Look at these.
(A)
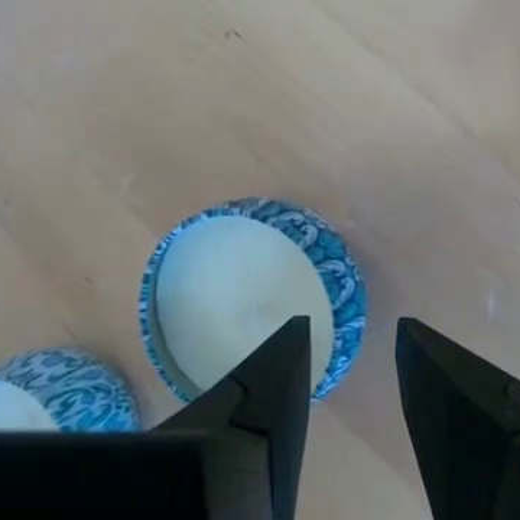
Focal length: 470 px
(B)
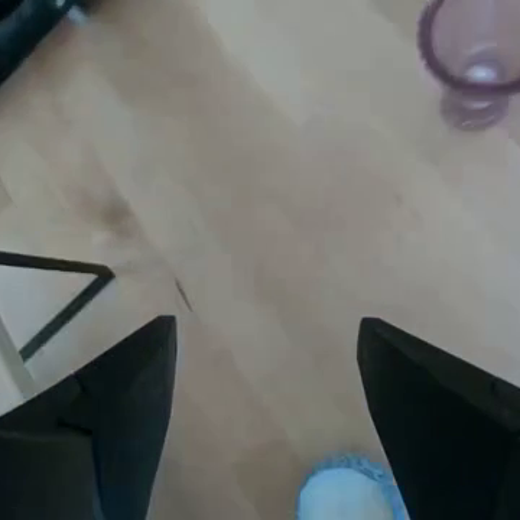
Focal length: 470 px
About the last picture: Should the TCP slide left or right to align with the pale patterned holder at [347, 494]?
Right

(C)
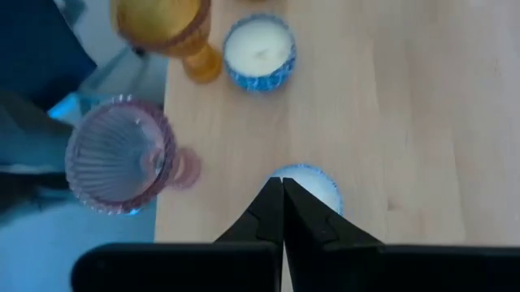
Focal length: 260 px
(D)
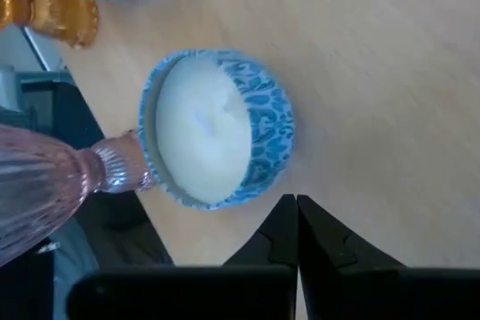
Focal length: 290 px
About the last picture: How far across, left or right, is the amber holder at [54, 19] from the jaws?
Left 13.2 centimeters

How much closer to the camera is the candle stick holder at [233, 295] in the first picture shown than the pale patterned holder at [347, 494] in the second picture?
14.4 centimeters

